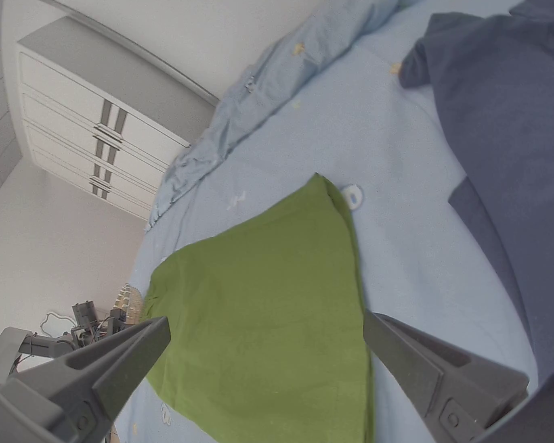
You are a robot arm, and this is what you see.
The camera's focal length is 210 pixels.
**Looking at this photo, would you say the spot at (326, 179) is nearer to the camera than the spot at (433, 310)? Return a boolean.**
false

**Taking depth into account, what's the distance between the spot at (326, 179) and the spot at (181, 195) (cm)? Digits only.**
72.7

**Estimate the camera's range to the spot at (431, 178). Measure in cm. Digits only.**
14.5

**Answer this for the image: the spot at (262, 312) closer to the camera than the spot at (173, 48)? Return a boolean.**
true

